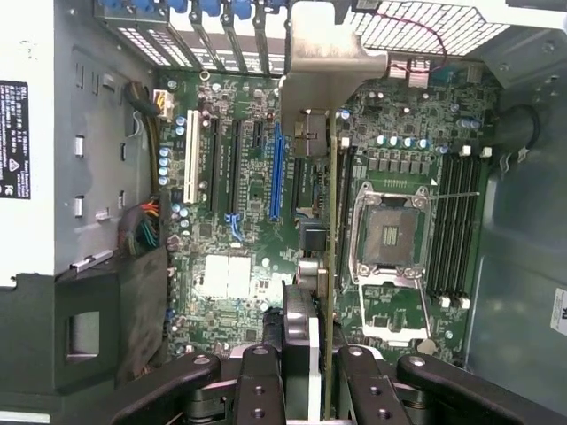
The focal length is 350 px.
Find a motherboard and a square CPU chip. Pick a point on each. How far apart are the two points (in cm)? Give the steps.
Motherboard: at (243, 195), depth ≈ 33.9 cm
Square CPU chip: at (391, 226), depth ≈ 34.3 cm
Offset in the image plane ≈ 14.8 cm
Depth offset = 34.3 - 33.9 = 0.4 cm
Total distance = √(offset in the image plane² + depth offset²) = √(14.8² + 0.4²) = 14.8 cm
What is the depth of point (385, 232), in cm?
34.4
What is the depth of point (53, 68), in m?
0.188
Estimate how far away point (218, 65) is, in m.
0.310
